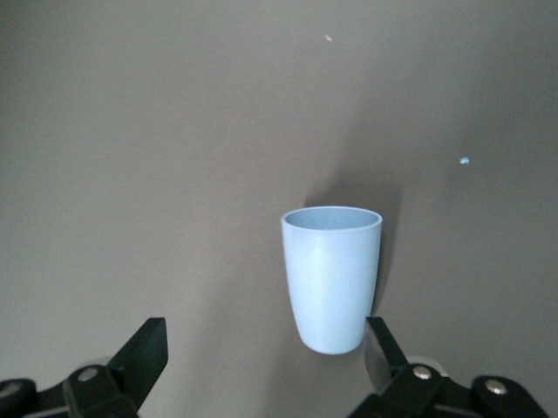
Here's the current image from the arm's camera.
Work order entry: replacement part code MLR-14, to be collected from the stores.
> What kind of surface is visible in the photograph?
A plain, smooth grey surface
> Measured from the camera, is point (301, 124) farther than the small light-blue tapered plastic cup near (330, 277)? Answer yes or no.
Yes.
> What's the z-distance of point (30, 367) from the camera?
37.3 cm.
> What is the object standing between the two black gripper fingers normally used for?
Holding drinks
> How far away does point (338, 288) sit from the point where this was shot?
25.9 cm.
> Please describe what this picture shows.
The picture shows a light-blue tapered cup on a plain grey surface, with two black gripper fingers visible at the lower edge.
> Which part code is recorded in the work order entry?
MLR-14
